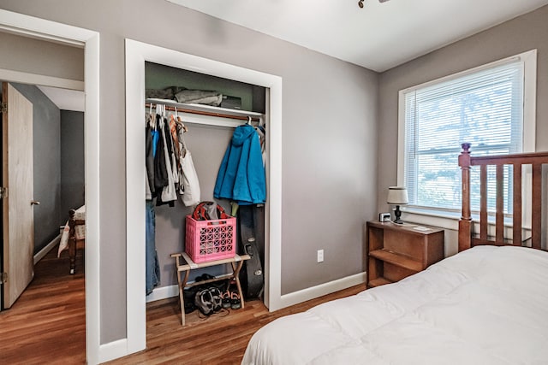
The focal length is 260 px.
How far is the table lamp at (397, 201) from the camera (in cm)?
252.7
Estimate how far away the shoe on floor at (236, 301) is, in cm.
239.6
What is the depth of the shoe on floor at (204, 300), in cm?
227.5
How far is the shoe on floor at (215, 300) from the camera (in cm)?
233.2
